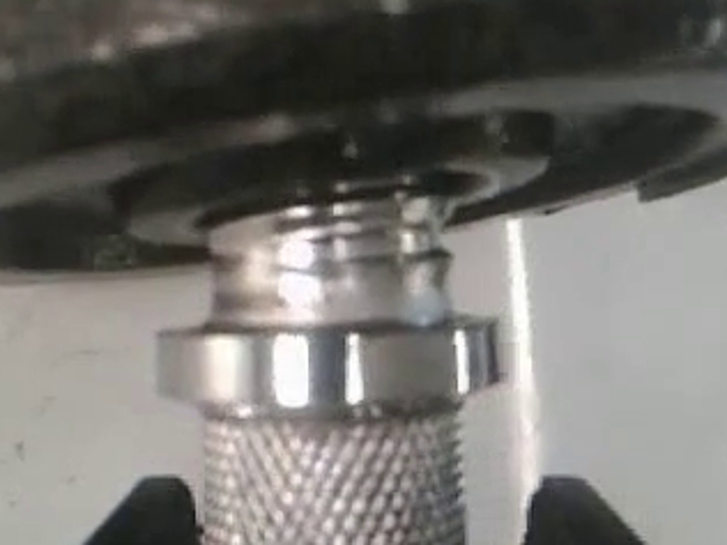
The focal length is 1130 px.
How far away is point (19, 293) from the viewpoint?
0.135 m

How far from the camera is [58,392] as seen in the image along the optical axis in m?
0.139

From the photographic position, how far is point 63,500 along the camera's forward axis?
13.8 cm

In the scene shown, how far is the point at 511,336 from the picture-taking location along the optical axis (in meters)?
0.199

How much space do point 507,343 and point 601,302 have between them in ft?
0.097

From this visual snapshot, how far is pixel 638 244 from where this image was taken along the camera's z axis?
0.747 feet

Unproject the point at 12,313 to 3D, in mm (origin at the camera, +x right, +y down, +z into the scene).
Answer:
(-42, 5, 134)

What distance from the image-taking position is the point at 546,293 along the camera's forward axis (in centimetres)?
20.7

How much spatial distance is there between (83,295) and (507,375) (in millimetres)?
84

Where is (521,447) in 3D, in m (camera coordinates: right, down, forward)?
(0.028, 0.031, 0.200)

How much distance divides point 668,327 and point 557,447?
43 mm

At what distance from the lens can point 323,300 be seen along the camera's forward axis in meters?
0.087

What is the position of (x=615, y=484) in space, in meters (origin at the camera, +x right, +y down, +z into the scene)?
(0.048, 0.040, 0.219)

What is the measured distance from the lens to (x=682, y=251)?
0.782 feet

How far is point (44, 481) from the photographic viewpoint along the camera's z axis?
137mm
